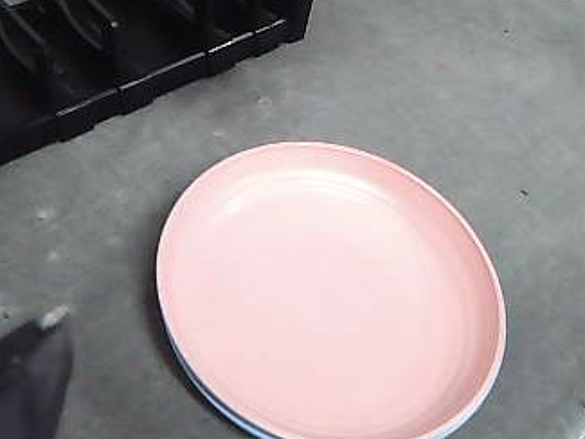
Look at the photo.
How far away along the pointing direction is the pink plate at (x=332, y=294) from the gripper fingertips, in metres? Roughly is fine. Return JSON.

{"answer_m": 0.32}

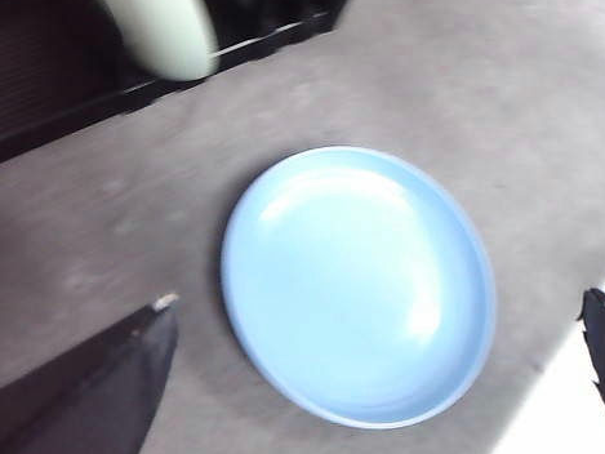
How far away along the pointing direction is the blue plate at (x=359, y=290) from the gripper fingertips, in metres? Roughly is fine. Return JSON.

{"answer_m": 0.26}

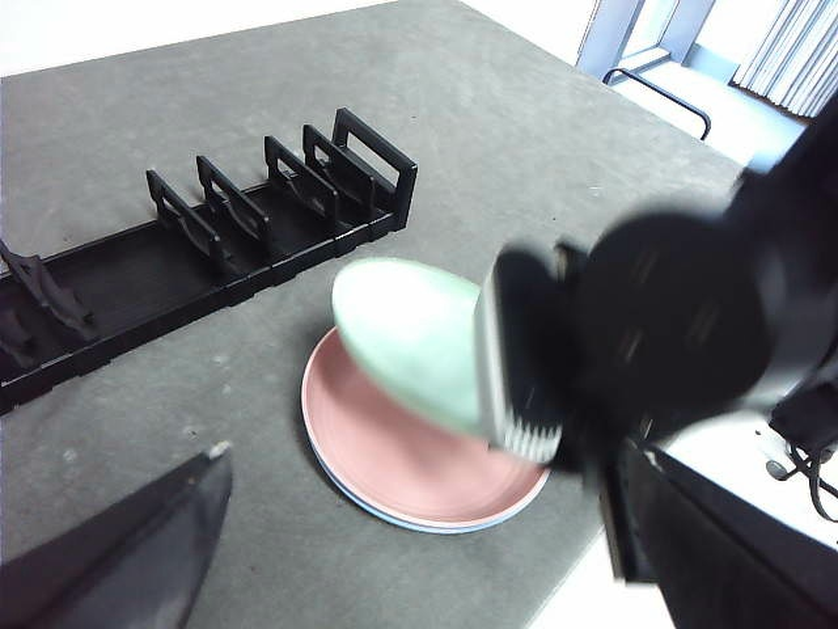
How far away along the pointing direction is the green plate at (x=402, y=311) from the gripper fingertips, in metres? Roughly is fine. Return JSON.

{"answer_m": 0.29}

